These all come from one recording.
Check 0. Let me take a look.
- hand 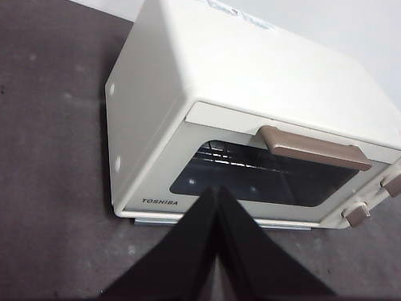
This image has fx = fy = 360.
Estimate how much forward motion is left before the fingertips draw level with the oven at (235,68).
235mm
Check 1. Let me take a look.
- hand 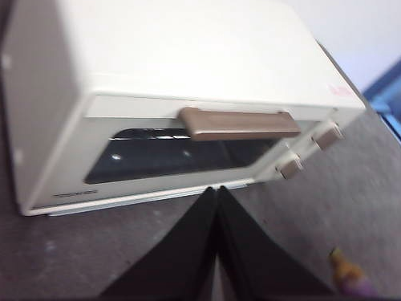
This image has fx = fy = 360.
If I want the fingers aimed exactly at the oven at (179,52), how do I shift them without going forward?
left: 33mm and up: 7mm
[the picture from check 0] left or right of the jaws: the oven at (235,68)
right
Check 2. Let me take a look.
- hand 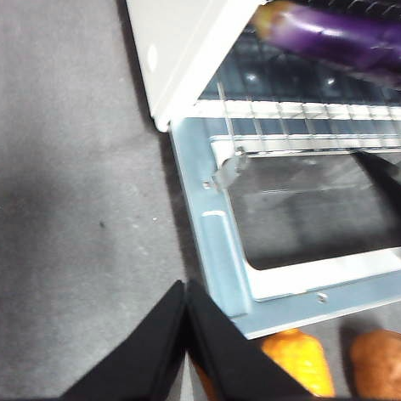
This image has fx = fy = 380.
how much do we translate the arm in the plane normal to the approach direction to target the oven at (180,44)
left: 5mm and up: 76mm
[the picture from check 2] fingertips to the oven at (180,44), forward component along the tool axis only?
157mm
